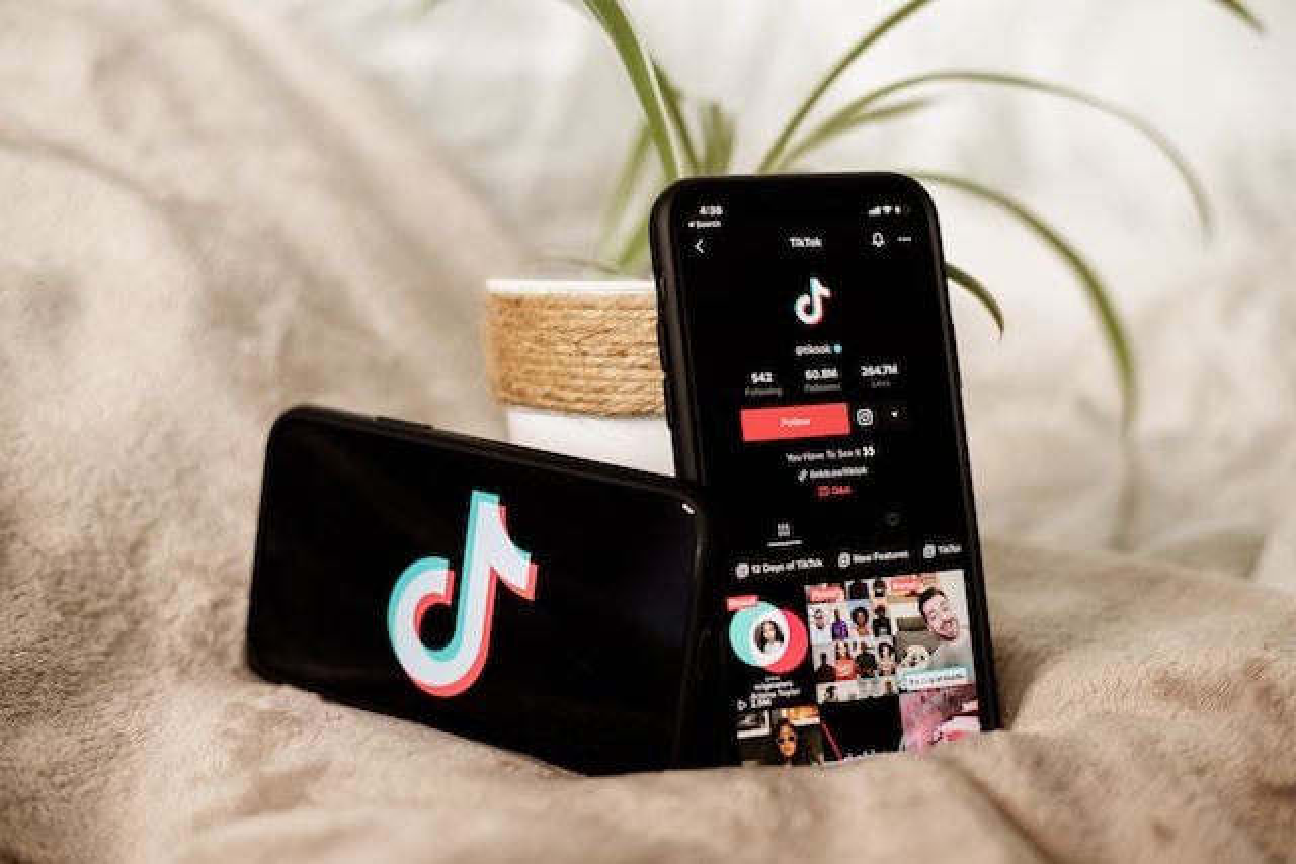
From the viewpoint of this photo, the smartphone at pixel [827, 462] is 51.9 centimeters away.
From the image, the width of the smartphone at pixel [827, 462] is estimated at 7.0 centimeters.
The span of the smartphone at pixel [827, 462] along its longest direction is 14.3 centimeters.
